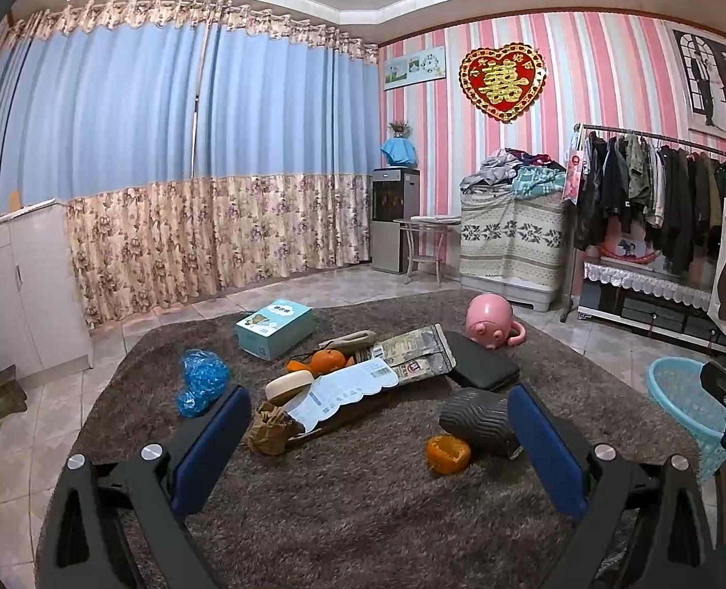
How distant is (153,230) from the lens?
1.856 meters

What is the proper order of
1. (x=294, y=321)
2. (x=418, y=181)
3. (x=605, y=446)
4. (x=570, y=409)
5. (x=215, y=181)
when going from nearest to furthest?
1. (x=605, y=446)
2. (x=570, y=409)
3. (x=294, y=321)
4. (x=215, y=181)
5. (x=418, y=181)

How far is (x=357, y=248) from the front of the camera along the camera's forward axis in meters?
3.229

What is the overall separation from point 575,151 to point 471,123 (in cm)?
114.7

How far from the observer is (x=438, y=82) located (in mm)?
2497

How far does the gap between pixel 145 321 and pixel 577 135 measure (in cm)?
328.2

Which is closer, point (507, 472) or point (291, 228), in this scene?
point (507, 472)

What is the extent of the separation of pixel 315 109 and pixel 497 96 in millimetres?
1654

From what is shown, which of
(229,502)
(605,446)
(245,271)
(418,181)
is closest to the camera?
(605,446)

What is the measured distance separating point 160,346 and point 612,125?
285.2 centimetres

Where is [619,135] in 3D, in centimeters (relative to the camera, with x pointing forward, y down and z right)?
(138.4, -111.1, 173.4)

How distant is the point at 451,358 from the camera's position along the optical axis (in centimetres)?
36.5

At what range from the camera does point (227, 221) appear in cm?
228.3

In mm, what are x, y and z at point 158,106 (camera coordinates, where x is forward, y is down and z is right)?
(1603, -1365, -1501)

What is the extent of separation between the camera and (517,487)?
0.694ft

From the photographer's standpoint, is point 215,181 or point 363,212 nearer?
point 215,181

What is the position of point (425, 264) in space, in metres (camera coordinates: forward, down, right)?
(2.975, -0.288, 0.599)

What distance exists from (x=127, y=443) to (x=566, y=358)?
607 mm

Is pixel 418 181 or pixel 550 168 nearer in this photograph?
pixel 550 168

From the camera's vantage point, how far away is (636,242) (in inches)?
64.65

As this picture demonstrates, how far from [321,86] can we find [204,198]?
1536mm

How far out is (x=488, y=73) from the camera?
2132mm

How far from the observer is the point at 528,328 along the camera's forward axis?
0.515 metres
